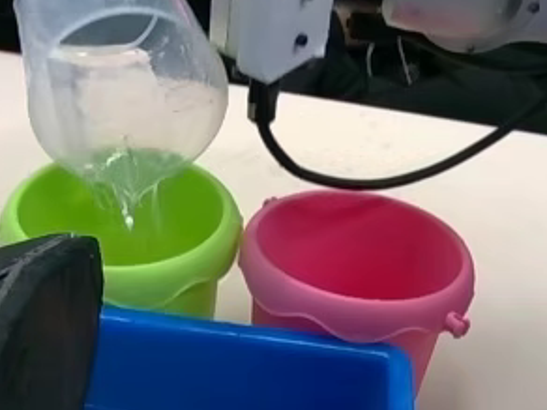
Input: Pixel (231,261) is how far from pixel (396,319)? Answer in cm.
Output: 8.8cm
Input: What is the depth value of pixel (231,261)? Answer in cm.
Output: 35.1cm
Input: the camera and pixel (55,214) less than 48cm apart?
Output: yes
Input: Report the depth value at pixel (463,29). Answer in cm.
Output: 32.1cm
